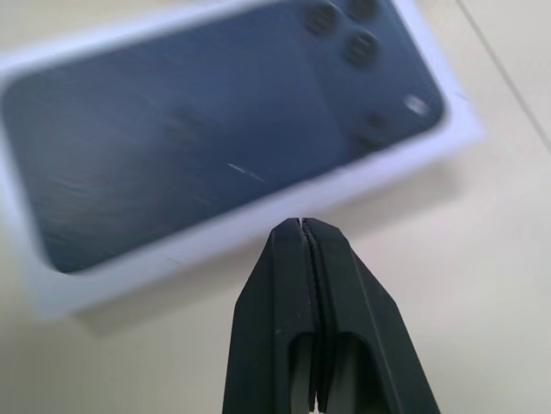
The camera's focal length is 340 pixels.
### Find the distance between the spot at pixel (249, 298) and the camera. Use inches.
~2.6in

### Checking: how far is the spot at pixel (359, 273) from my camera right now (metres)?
~0.070m

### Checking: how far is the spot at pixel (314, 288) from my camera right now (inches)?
~2.7in

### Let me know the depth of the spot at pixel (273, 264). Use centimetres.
~7.1cm

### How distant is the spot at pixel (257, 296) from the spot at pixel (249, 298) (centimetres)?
~0.2cm

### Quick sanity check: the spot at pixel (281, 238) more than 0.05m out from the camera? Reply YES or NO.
YES

